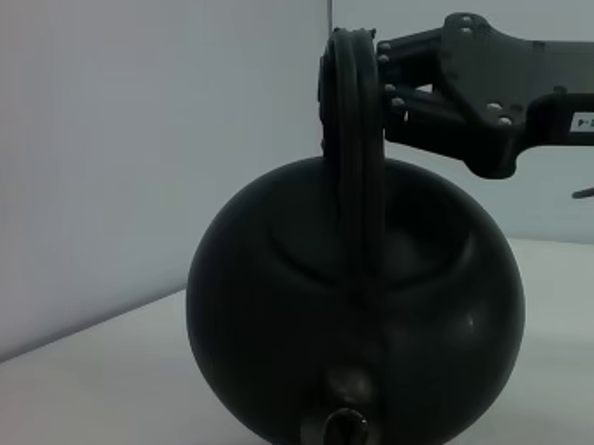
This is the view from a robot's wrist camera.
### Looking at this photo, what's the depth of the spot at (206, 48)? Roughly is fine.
0.77 metres

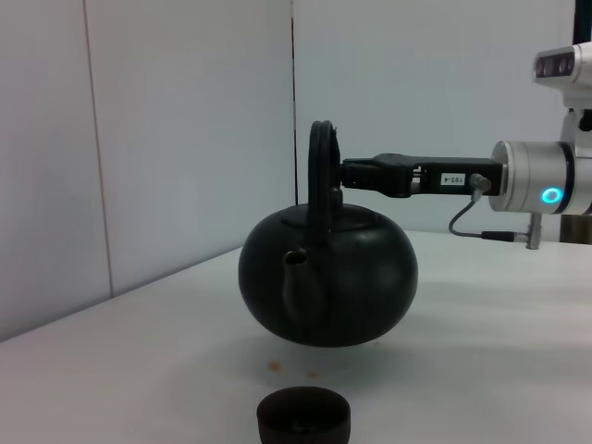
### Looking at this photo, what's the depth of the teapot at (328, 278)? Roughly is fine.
0.34 metres

